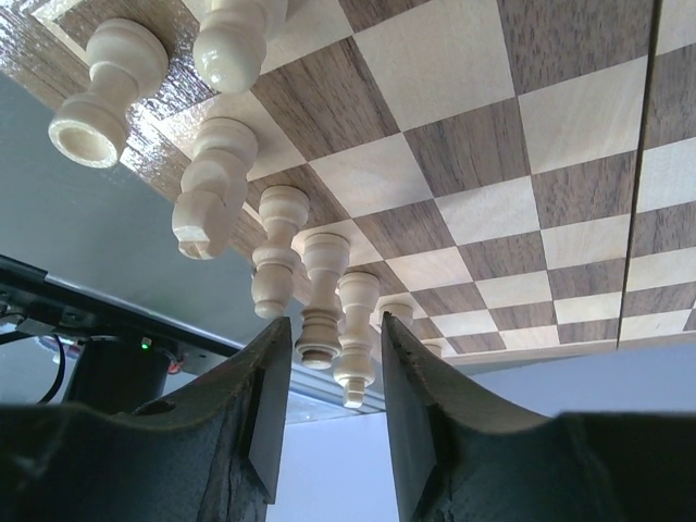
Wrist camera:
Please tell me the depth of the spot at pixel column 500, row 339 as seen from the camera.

It's roughly 24.3 cm from the lens.

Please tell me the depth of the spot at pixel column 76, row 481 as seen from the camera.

It's roughly 3.4 cm from the lens.

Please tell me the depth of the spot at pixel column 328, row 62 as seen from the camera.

It's roughly 9.8 cm from the lens.

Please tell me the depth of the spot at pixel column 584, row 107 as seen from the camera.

It's roughly 10.5 cm from the lens.

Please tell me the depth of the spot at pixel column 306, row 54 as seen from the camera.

It's roughly 9.7 cm from the lens.

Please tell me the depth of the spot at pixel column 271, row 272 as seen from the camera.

It's roughly 12.6 cm from the lens.

